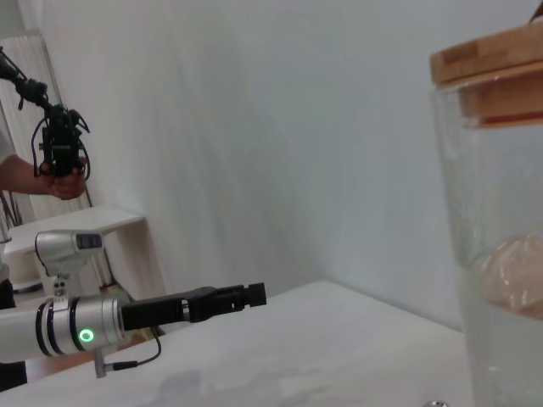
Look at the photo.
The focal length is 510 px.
* **the person distance from viewpoint:** 105.7 cm
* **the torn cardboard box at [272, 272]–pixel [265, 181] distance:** Torn cardboard box not found
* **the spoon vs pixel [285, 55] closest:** Spoon not visible
